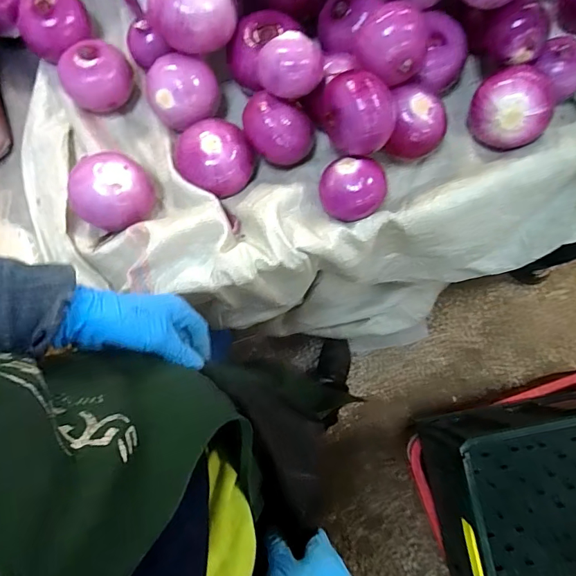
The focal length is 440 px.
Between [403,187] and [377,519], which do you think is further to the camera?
[377,519]

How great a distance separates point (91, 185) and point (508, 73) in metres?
0.48

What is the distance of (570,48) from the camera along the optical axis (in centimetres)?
49.5

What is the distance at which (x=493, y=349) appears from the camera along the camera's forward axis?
4.453ft

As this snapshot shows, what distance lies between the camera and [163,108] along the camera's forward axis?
1.698 ft

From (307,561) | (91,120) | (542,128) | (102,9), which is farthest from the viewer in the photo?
(102,9)

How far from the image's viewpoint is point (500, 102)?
18.87 inches

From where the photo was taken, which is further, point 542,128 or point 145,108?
point 145,108

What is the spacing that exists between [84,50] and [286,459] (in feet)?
1.72

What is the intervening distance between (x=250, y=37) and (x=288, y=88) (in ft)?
0.33

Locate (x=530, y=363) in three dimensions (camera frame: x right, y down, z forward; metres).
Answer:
(0.746, 0.231, 1.342)

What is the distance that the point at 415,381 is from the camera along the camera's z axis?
134.1 cm

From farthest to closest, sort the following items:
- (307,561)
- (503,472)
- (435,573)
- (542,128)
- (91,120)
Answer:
(435,573), (503,472), (91,120), (542,128), (307,561)

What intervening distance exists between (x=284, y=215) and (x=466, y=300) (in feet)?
3.41

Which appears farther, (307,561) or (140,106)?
(140,106)

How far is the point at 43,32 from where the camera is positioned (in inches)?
21.81

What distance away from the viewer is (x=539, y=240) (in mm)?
589

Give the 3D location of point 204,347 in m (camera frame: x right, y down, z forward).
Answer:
(-0.088, 0.063, 0.462)

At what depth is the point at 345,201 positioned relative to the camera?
48.9 cm

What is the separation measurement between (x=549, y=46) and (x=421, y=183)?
202 mm

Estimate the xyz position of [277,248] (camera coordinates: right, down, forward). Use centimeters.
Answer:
(-1.2, -4.3, 48.4)

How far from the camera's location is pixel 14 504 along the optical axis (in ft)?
0.59

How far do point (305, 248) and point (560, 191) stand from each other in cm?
32.3
